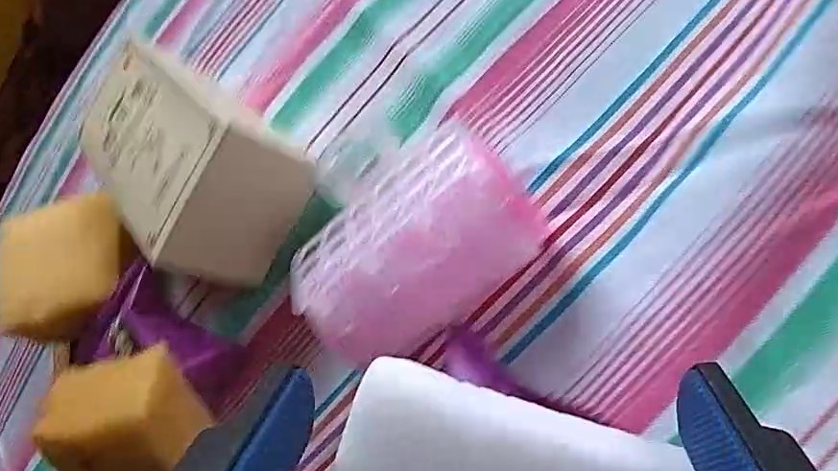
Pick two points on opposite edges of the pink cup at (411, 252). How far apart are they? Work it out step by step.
True span ≈ 4.6 cm
Edges: (356, 189), (468, 317)
Span in pixels = √((468 - 356)² + (317 - 189)²) = 170 px
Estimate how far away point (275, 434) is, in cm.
9.3
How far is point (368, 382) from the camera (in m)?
0.106
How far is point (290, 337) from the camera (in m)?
0.187
